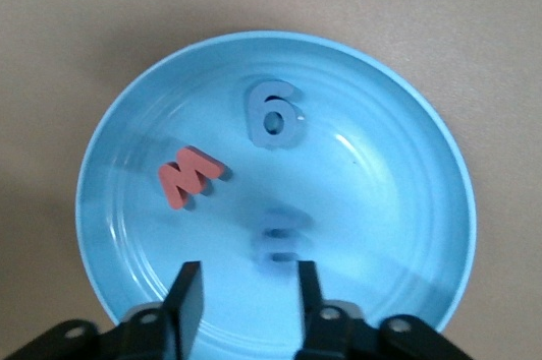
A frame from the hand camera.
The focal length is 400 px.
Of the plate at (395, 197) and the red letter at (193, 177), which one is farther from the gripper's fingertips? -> plate
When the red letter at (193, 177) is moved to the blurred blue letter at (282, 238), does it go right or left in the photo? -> right
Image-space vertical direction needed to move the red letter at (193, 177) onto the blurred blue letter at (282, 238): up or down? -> down
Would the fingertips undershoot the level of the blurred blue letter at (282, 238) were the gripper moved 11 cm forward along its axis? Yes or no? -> No
